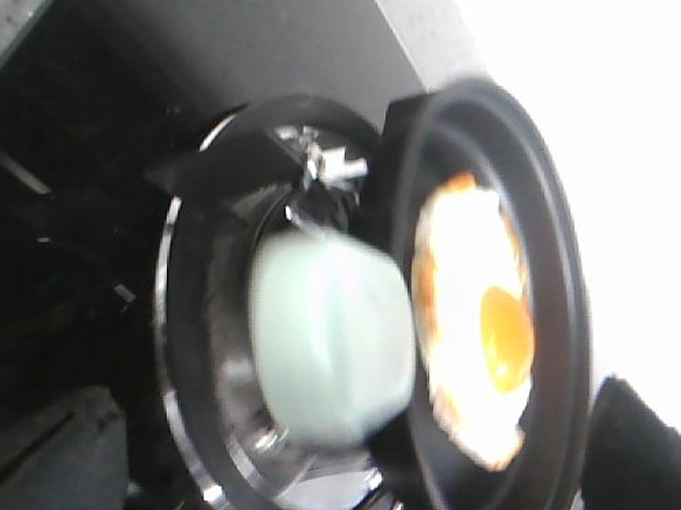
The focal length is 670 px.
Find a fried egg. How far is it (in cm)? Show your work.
Location: (471, 297)
Edges: (455, 177), (493, 469)
Span in pixels = √((493 - 455)² + (469 - 177)²) = 294 px
Actual span ≈ 11.0 cm
Depth = focal length · actual span / span in pixels = 670 · 11.0 / 294 = 25.1 cm
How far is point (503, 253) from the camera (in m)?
0.275
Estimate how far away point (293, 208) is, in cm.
19.6
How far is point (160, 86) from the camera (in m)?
0.227
